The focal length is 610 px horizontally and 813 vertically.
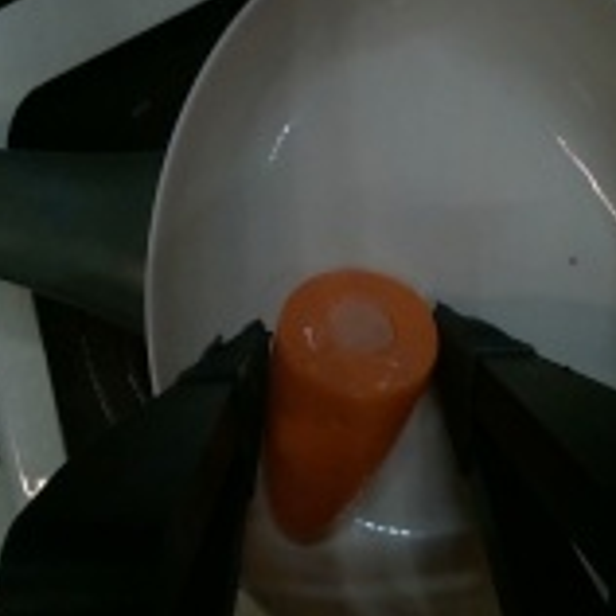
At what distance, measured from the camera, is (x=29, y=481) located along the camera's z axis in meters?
0.174

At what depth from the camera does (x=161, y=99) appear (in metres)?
0.168

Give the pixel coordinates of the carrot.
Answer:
[348, 391]

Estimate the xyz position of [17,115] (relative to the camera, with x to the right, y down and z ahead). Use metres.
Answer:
(-0.082, -0.041, 0.173)

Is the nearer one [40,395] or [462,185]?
[462,185]

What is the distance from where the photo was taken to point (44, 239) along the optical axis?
0.487 ft

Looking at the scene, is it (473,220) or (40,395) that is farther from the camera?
(40,395)

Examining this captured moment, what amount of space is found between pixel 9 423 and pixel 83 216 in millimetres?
58

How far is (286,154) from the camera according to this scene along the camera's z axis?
0.142 metres

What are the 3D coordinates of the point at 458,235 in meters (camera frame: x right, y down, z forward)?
(0.035, -0.012, 0.140)

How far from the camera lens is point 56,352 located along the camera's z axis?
6.84 inches

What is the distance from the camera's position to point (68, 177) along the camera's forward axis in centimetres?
14.9

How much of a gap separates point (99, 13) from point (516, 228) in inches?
4.69

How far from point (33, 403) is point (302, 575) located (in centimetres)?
8.7

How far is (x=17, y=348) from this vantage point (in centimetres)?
17.5

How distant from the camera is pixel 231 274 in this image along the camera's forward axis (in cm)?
14.3
